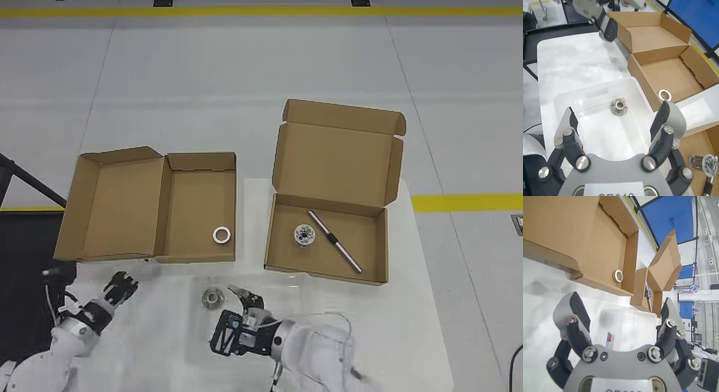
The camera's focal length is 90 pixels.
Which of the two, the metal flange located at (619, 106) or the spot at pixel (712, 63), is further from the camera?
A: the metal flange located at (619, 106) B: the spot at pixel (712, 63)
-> B
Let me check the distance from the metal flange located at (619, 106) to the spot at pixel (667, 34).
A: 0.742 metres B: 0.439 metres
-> B
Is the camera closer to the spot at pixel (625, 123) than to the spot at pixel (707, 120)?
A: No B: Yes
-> B
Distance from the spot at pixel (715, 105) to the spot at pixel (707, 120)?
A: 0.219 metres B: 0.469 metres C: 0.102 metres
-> C
